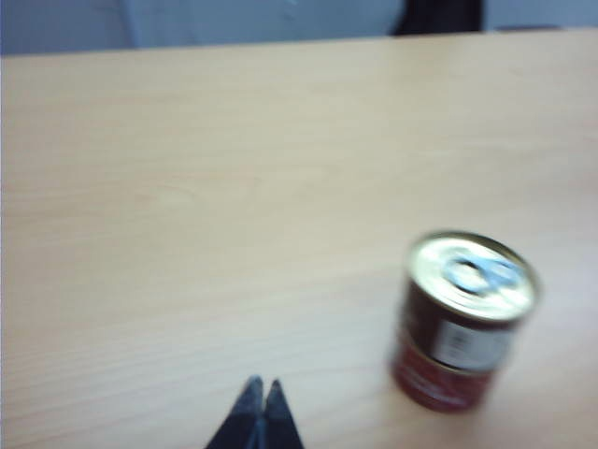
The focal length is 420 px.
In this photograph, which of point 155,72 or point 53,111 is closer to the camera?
point 53,111

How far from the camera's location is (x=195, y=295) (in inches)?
10.63

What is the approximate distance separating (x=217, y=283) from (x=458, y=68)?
0.514m

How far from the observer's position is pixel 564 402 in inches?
8.71

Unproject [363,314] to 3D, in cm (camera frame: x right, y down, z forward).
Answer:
(3.5, 5.5, 26.2)

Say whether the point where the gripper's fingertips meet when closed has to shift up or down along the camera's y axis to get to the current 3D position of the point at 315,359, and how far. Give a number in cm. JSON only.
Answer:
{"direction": "down", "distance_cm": 3.7}

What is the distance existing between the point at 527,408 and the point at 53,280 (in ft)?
0.947

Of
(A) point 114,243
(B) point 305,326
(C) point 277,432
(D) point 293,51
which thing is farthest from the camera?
(D) point 293,51

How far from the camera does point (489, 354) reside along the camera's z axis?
0.186 m

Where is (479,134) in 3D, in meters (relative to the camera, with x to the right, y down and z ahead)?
(0.186, -0.098, 0.459)

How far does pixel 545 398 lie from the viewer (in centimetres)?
22.2

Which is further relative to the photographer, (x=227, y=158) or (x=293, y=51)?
(x=293, y=51)

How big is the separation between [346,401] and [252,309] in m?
0.080

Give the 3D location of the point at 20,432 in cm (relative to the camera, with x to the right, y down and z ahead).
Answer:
(-13.6, 9.8, 20.0)

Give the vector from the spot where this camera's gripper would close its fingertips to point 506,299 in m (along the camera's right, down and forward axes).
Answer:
(0.093, -0.007, 0.084)

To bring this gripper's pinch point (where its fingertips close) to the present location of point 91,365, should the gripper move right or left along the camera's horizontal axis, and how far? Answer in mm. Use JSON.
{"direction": "left", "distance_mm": 107}

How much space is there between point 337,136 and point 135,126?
211 mm

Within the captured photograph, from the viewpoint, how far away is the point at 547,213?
35.0cm

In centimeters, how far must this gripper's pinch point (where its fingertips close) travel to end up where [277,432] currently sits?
1.6

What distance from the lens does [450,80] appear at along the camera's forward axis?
0.580m

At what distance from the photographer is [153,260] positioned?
11.53 inches

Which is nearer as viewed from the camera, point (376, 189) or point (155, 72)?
point (376, 189)

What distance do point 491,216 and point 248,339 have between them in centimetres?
22.1

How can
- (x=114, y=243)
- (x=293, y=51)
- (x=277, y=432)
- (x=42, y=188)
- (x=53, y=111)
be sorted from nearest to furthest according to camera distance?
(x=277, y=432) < (x=114, y=243) < (x=42, y=188) < (x=53, y=111) < (x=293, y=51)

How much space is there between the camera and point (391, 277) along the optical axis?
288mm

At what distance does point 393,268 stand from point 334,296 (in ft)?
0.164

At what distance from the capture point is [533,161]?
0.417 meters
